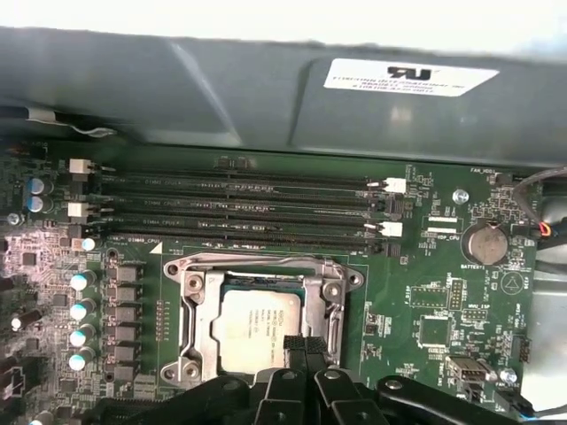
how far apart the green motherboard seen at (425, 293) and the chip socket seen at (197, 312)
12cm
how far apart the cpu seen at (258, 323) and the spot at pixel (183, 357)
4cm
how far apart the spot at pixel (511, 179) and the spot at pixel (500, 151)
5cm
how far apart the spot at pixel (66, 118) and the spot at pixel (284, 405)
14cm
